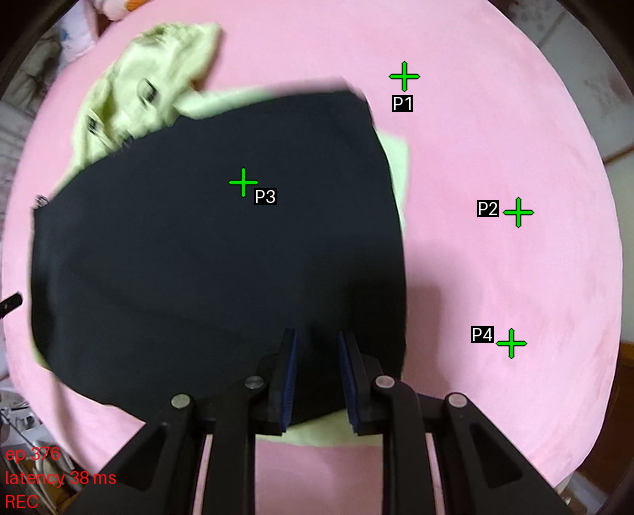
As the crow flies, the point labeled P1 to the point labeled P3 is 18.5 centimetres.
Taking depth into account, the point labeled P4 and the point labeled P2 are 11.0 centimetres apart.
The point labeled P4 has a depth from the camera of 14.2 centimetres.
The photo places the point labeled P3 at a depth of 15.9 centimetres.
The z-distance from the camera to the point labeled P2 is 14.9 centimetres.
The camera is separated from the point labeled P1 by 16.5 centimetres.
